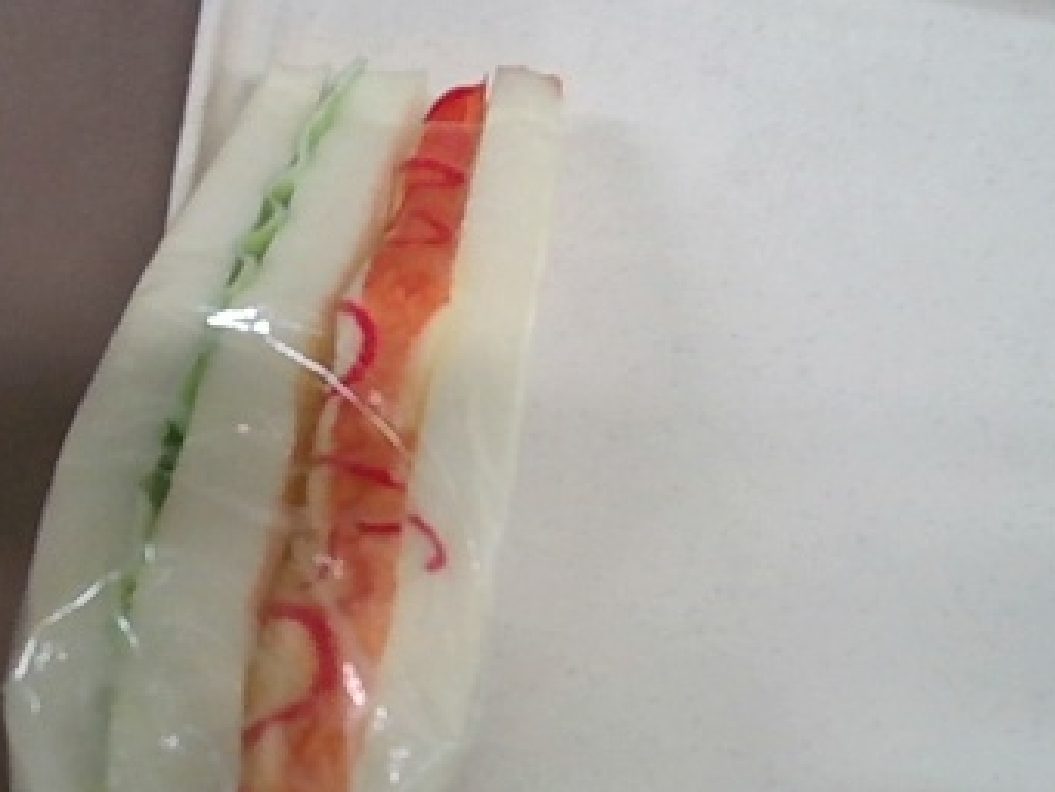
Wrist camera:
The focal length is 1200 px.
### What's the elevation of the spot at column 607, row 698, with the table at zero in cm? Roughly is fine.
0 centimetres.

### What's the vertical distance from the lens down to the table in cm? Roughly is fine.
21 centimetres.

